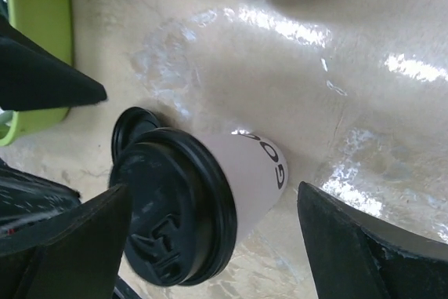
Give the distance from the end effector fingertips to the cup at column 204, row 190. 0.2 in
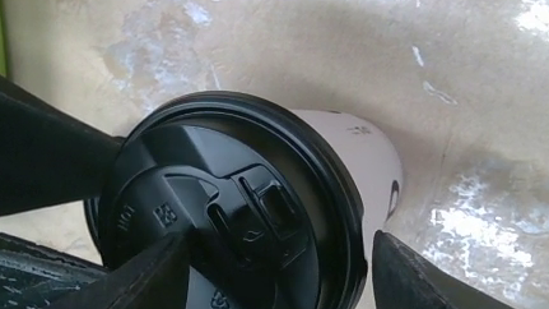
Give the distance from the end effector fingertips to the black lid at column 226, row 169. 1.1 in
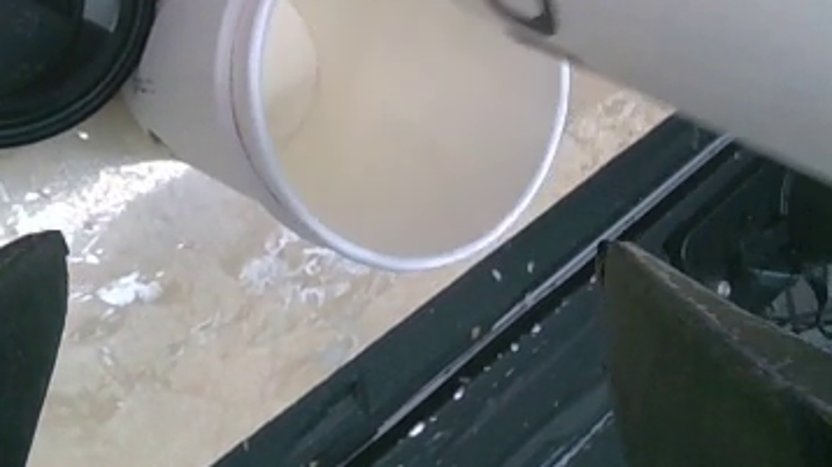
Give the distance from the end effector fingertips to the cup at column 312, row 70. 7.2 in
